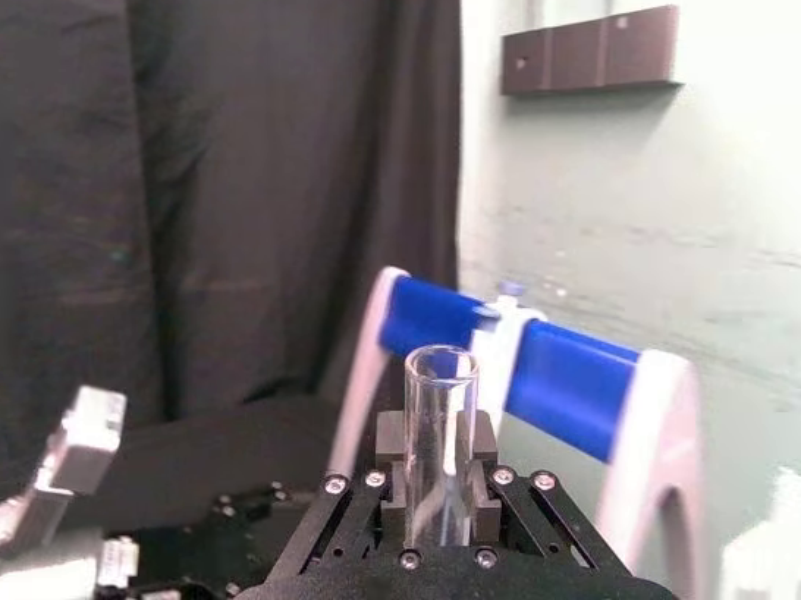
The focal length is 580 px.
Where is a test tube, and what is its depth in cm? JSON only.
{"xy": [451, 398], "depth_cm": 13.6}
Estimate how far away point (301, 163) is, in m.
0.84
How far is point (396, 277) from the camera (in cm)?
54.5
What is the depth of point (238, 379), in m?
0.86
